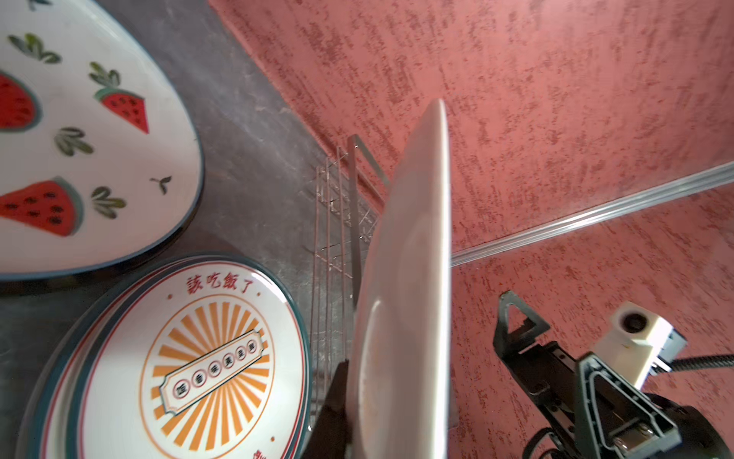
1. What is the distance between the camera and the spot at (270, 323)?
10.8in from the camera.
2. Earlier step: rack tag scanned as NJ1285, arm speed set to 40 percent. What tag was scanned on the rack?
The rack tag was scanned as NJ1285.
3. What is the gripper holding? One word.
Plate
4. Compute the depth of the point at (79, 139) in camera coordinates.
Somewhere near 6.9in.
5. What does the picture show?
A wrist camera view shows a white plate held up close near a wire rack, with decorated plates on a grey surface, a pink wall behind and another robot arm at the right.
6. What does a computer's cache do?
Stores frequently used data for quick access
